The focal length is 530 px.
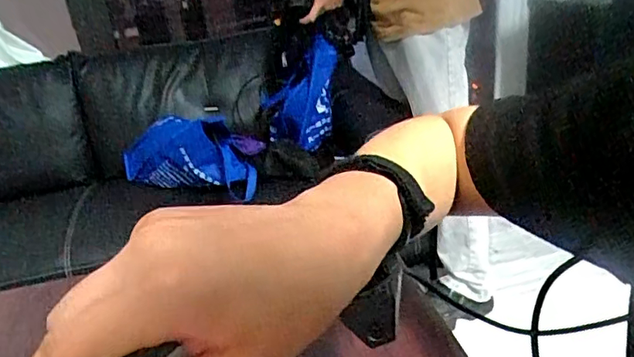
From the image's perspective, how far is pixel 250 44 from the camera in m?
1.50

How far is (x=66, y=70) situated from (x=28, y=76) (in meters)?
0.12

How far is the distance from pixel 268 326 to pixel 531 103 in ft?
5.20

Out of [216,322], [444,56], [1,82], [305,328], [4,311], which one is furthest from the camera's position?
[1,82]

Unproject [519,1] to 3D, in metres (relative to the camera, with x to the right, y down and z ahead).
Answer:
(0.730, -0.641, 1.925)

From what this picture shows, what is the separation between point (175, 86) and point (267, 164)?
1.515ft

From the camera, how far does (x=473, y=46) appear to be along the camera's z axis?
1.80 metres

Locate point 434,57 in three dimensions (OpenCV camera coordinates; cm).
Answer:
(28.8, -29.7, 130.9)

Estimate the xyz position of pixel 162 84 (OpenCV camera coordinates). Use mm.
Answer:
(-500, -305, 1728)

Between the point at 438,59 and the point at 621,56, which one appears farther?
the point at 621,56

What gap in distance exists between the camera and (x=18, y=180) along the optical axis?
73.93 inches

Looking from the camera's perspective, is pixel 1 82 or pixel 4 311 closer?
pixel 4 311

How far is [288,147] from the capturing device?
1.61 meters

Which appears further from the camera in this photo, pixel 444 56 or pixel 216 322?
pixel 444 56

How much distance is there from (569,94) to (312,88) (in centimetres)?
77.5

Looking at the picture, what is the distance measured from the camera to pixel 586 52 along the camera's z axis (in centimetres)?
156.9

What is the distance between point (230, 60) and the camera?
1.59 m

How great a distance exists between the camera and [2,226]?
6.345 ft

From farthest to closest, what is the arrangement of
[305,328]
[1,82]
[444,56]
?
[1,82], [444,56], [305,328]

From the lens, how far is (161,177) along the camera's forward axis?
5.206 ft

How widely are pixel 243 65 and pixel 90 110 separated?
0.64m

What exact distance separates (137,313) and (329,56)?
1.38 metres

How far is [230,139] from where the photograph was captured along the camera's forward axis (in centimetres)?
156.0
